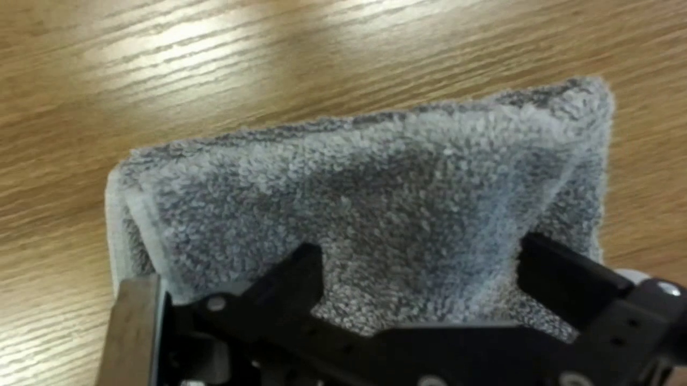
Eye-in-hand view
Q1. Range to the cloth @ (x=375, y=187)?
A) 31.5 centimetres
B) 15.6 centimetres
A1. B

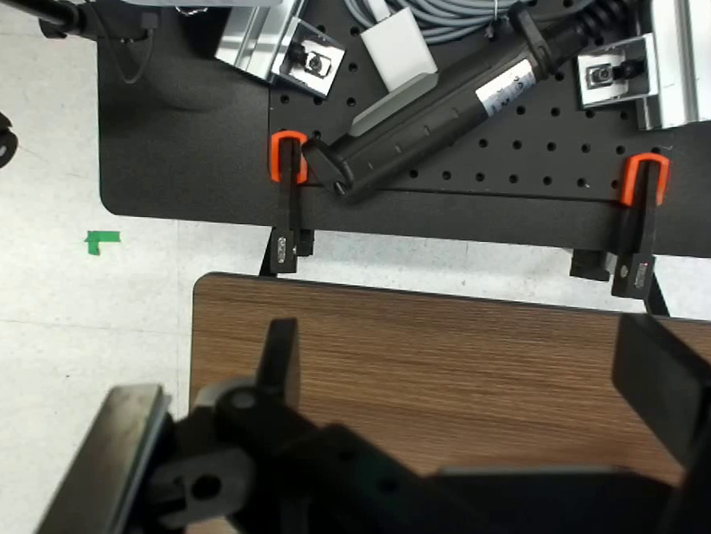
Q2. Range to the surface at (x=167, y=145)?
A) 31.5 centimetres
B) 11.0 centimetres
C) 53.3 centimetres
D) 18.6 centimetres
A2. C

